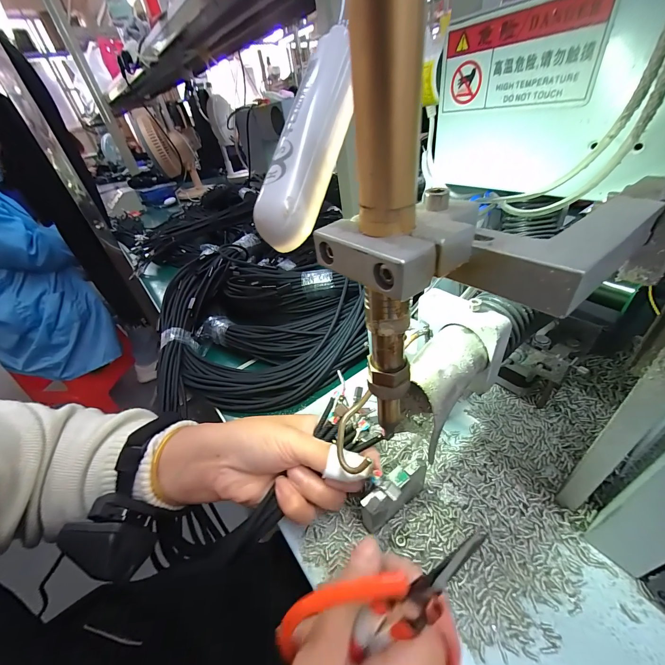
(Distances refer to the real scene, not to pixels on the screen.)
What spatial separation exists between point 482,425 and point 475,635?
0.449ft

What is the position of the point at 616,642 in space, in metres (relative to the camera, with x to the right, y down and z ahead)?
(0.146, 0.159, 0.153)

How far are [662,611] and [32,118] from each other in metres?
1.329

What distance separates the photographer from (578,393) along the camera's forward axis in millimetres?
267

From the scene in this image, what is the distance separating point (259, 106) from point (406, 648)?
4.677 feet

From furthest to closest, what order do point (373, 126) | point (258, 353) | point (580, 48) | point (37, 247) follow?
point (37, 247) → point (258, 353) → point (580, 48) → point (373, 126)

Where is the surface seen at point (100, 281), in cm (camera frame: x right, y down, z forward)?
(-80.1, -17.8, 103.4)

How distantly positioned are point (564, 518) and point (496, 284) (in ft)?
0.652

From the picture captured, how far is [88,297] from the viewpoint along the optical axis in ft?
4.209

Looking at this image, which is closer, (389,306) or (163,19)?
(389,306)

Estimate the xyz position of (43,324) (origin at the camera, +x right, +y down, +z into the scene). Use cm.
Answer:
(-113.7, -3.1, 117.4)

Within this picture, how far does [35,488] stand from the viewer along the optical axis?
0.233 m

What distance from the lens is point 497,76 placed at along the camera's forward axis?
0.190 metres

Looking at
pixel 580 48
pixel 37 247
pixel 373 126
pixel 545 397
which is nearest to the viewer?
pixel 373 126

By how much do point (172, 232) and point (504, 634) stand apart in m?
0.888

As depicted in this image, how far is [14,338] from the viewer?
1.156 m

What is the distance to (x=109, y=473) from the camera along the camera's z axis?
22.5 cm

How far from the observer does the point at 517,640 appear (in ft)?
0.518

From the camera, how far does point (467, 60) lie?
0.644 feet

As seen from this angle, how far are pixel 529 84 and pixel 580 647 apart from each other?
31.1cm

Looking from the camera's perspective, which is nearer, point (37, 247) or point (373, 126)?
point (373, 126)

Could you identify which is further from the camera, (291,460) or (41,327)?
(41,327)

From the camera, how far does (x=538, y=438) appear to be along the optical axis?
9.48 inches
